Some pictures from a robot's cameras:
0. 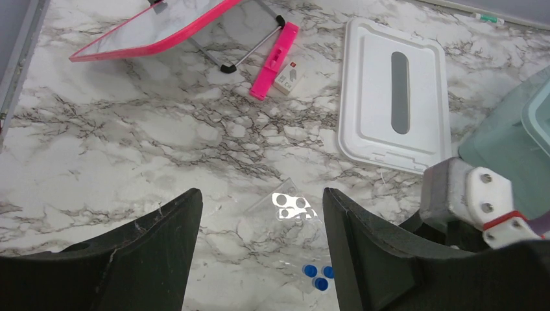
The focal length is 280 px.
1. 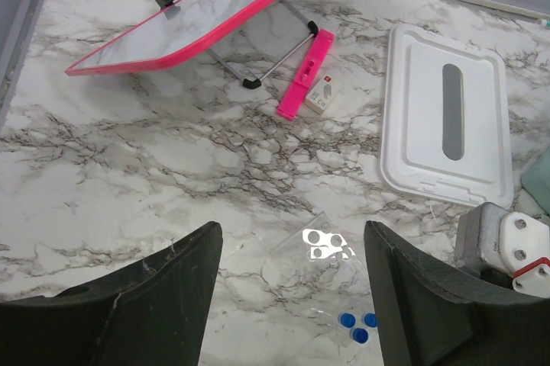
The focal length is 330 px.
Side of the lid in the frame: right.
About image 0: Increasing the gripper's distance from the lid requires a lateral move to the left.
